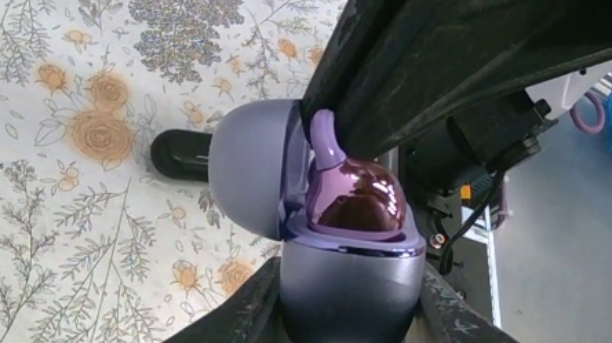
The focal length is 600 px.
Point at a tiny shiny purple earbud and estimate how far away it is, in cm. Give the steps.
Pixel: (354, 204)
Edges: (310, 173), (394, 177)
Span in the image = √((394 − 310)² + (177 − 173)²) = 84 px
Physical span ≈ 1.6 cm
Distance from the camera = focal length × physical span ÷ span in the image = 600 × 1.6 ÷ 84 = 11.4 cm
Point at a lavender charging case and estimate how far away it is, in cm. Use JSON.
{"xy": [350, 280], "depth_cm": 10.3}
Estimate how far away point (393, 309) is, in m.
0.106
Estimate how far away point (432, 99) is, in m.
0.117
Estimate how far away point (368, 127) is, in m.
0.110
